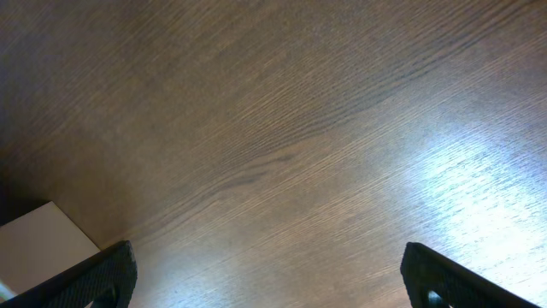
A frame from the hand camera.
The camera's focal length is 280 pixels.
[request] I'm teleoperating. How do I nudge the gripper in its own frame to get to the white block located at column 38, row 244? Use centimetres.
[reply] left 26.9; down 15.6; forward 17.0
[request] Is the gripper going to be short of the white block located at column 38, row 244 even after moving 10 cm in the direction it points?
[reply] Yep
